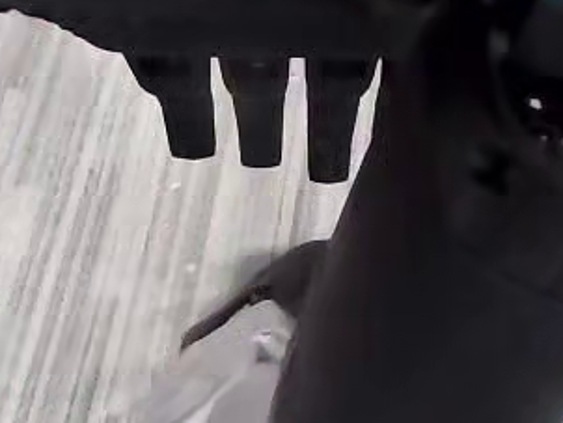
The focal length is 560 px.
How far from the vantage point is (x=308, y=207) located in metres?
0.656

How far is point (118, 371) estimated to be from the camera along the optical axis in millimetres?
597

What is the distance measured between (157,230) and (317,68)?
0.551 metres

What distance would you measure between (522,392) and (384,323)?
0.057ft

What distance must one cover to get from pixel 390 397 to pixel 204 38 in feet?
0.170

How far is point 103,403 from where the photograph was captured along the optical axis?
0.589 m

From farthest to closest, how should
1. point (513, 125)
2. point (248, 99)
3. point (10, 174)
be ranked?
point (10, 174)
point (248, 99)
point (513, 125)

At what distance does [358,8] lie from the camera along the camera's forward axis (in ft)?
0.196

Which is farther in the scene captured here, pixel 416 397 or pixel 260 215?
pixel 260 215

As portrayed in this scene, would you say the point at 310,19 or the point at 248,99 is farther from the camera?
the point at 248,99

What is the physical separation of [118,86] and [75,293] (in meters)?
0.239

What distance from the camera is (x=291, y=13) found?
6.2 cm

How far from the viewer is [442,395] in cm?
6.6

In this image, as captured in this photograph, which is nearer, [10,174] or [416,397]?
[416,397]

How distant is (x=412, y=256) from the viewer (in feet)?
0.196

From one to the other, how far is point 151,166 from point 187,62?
21.77 inches

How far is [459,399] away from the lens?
0.065m

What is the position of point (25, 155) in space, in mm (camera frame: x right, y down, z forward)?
(-279, -63, 638)

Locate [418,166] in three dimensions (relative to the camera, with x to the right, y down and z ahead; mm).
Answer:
(14, -5, 57)

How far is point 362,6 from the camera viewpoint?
5.9cm

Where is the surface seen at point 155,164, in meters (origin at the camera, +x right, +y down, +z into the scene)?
(-0.142, -0.055, 0.649)

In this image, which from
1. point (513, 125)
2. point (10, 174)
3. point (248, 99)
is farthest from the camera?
point (10, 174)

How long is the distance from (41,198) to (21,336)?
0.144 metres
